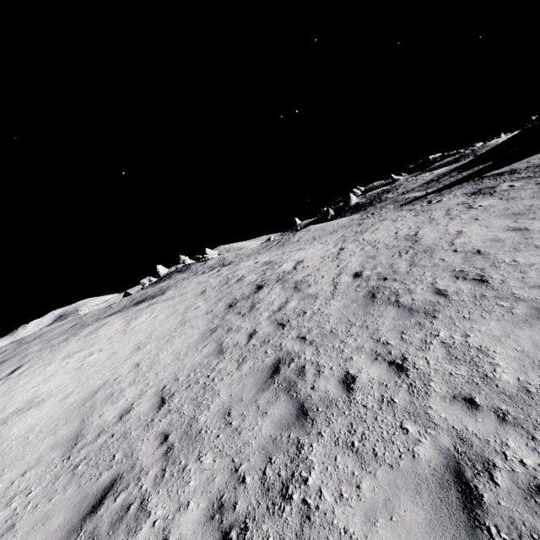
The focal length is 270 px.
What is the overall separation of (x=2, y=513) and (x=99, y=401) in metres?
2.80

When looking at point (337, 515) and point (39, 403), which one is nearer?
point (337, 515)

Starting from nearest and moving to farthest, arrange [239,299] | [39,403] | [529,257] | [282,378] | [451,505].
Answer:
[451,505] → [282,378] → [529,257] → [39,403] → [239,299]

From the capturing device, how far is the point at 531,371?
4.41 metres

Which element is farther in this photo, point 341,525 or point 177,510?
point 177,510

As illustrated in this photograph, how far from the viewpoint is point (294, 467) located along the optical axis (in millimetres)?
4258

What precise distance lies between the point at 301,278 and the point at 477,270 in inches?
278

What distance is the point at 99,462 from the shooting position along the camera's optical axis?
18.8 ft

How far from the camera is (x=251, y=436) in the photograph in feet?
16.8

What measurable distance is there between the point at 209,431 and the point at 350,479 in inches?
118

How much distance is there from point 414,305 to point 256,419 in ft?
17.0

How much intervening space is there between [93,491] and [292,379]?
4352 millimetres

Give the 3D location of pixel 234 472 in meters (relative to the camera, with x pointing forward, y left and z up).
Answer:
(4.54, 0.59, -3.41)

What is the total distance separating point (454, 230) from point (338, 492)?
474 inches

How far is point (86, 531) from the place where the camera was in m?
4.39

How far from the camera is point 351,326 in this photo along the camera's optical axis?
7.60 m

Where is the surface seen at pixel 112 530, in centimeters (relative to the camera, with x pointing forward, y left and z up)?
(429, 250, -413)

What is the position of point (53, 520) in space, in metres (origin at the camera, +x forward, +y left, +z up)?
(4.79, 3.84, -4.43)

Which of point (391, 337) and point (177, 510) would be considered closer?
point (177, 510)

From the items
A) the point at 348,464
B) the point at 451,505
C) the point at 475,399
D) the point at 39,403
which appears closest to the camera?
the point at 451,505

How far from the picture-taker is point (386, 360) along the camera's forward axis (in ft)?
19.1

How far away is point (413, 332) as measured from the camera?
6.39 m

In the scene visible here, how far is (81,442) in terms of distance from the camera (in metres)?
6.53
